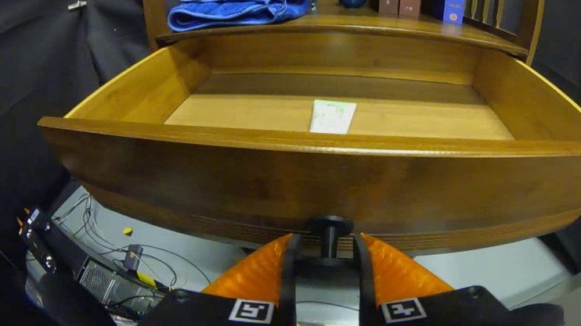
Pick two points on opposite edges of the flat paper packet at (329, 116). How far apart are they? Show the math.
Real size ≈ 4.9 cm
Edges: (311, 115), (352, 119)
Apparent size = √((352 − 311)² + (119 − 115)²) = 41 px
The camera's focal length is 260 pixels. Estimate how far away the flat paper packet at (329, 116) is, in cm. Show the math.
Depth = focal length × real size / apparent size = 260 × 4.9 / 41 = 31.1 cm
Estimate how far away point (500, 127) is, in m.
0.30
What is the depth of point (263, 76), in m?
0.42
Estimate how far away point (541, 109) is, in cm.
22.2
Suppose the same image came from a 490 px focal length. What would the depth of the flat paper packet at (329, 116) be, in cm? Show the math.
Depth = focal length × real size / apparent size = 490 × 4.9 / 41 = 58.6 cm
